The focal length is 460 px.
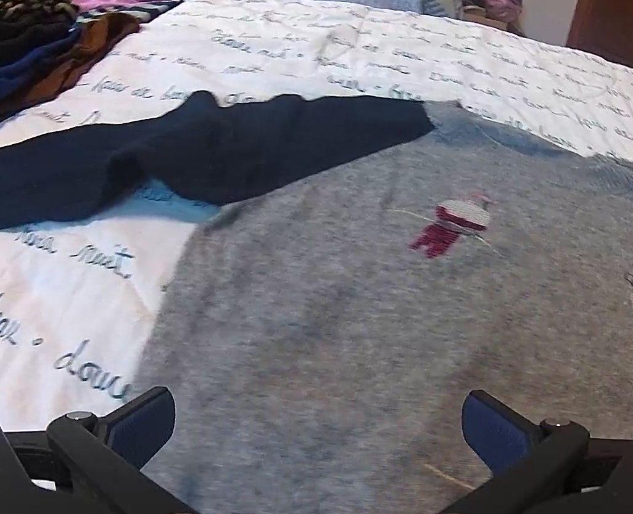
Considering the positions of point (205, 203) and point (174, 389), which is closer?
point (174, 389)

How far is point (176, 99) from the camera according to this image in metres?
0.416

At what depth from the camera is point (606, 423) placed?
190 millimetres

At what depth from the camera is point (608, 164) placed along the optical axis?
35.0cm

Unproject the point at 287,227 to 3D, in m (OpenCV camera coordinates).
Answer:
(-0.018, -0.018, 0.279)

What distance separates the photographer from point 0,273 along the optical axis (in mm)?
246

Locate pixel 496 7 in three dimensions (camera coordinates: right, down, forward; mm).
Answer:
(829, -1176, 1808)

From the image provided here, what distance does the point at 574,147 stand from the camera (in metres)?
0.398

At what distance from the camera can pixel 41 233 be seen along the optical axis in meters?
0.272

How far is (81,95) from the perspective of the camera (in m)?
0.420

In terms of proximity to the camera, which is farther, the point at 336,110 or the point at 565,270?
the point at 336,110

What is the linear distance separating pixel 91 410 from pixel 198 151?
190 mm

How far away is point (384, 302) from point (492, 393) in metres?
0.076

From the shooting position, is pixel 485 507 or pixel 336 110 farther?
pixel 336 110

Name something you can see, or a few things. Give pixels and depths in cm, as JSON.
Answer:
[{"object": "grey sweater", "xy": [387, 316], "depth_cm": 23.9}]

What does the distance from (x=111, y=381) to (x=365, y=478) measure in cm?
12.6

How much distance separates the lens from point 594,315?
23.6 centimetres

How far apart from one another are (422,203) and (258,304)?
0.132 meters
